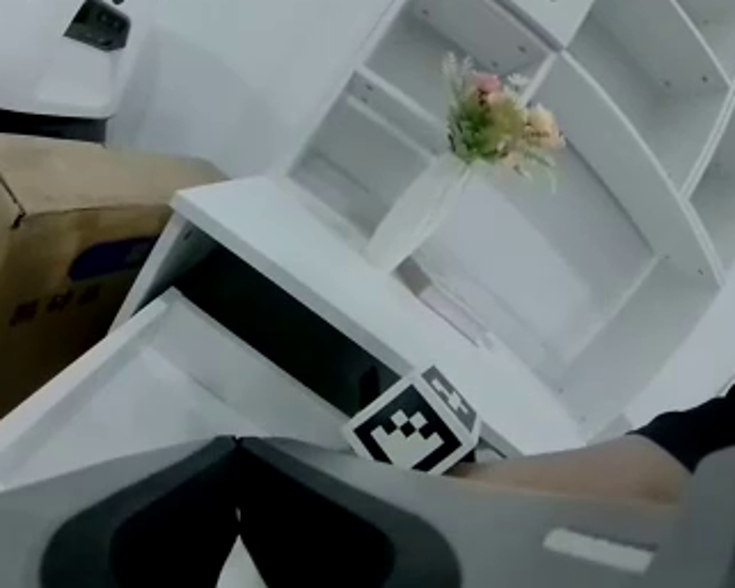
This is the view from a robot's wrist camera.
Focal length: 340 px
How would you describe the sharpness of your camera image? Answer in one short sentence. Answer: The image is somewhat soft and blurry, with little fine detail.
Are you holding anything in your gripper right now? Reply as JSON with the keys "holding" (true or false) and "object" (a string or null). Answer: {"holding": false, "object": null}
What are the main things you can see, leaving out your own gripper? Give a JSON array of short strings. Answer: ["open white drawer", "white desk with shelves", "white vase with flowers", "cardboard box", "cube with black and white markers", "person's arm with a black sleeve"]
In terms of distance to the camera, which is greater: the drawer near (37, 408) or point (26, 271)? Answer: point (26, 271)
How far back from the lens is point (216, 342)? (in cm) Number only. Answer: 36.9
